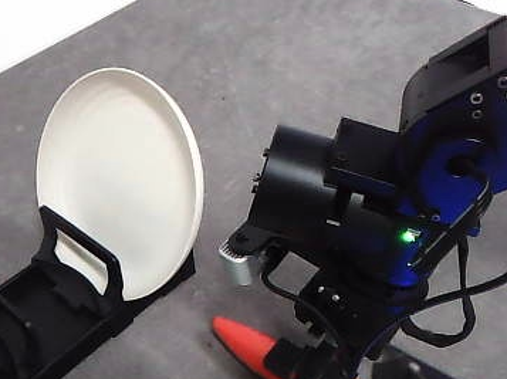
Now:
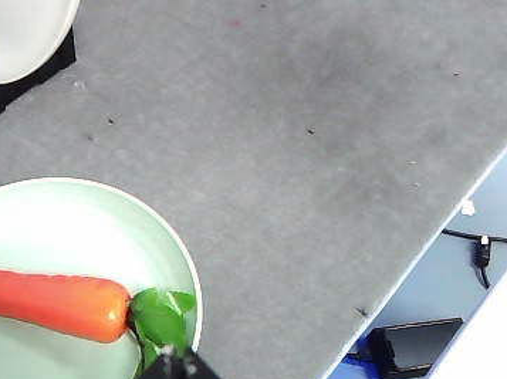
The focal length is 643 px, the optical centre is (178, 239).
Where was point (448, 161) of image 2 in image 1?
out of view
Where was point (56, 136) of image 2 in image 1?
[178, 345]
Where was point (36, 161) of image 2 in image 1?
[161, 369]
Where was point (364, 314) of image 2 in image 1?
out of view
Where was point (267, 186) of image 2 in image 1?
out of view
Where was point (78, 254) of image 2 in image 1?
out of view
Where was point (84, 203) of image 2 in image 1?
out of view
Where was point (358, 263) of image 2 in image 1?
out of view
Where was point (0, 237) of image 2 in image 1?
out of view
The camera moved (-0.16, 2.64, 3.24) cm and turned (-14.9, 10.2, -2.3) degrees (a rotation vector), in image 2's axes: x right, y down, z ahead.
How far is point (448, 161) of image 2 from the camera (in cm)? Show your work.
Same point in image 1: out of view, so can't triangulate
Depth by eye ≈ 51.9 cm
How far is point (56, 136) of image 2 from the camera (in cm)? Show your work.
Same point in image 1: (178, 345)
Lens distortion: small
With the camera's turn undone = (178, 345) rotated by (14.9, -10.2, 2.3) degrees = (61, 174)
Disparity in y = 174 - 136 = 38 px
Pixels from centre = 174 - 239 = -65 px
Depth = (focal length · move down - pixels from centre · move ahead) / disparity = (643 · 2.64 - (-65) · 3.24) / 38 = (1697.52 - (-210.6)) / 38 = 1908.12 / 38 = 50.2 cm
